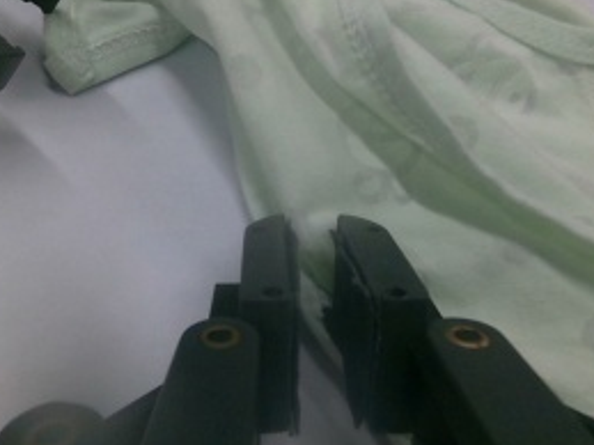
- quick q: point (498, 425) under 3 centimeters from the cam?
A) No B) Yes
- A)
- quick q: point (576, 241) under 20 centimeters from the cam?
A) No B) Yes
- B)
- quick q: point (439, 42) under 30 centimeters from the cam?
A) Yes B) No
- A)
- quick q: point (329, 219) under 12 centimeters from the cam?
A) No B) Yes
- B)
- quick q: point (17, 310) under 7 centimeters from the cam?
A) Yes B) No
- B)
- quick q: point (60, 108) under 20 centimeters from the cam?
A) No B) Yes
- B)
